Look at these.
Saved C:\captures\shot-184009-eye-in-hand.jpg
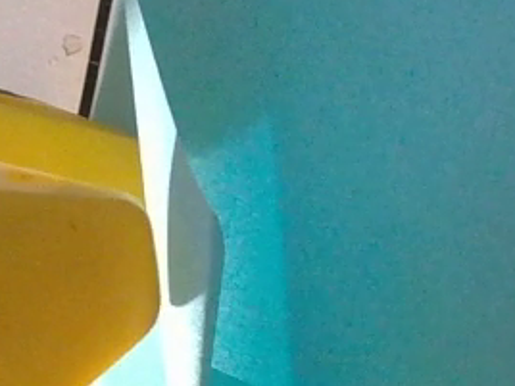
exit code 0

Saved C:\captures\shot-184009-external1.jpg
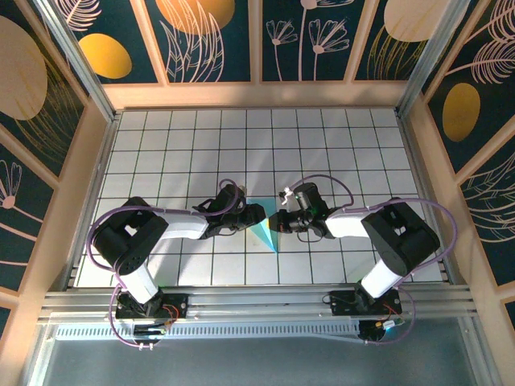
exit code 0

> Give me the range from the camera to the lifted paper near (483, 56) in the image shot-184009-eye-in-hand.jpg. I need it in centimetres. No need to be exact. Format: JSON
{"result_cm": 9}
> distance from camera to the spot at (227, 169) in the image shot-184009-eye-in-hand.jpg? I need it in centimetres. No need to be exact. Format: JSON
{"result_cm": 12}
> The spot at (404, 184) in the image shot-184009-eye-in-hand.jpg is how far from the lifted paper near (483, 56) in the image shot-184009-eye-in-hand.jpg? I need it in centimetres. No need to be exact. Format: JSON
{"result_cm": 2}
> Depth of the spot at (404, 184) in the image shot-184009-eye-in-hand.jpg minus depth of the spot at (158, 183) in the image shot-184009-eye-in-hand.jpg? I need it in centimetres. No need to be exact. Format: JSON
{"result_cm": -2}
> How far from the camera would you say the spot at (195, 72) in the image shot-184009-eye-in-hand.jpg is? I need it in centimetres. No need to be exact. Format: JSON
{"result_cm": 12}
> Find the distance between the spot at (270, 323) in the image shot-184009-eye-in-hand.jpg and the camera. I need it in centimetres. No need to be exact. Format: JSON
{"result_cm": 11}
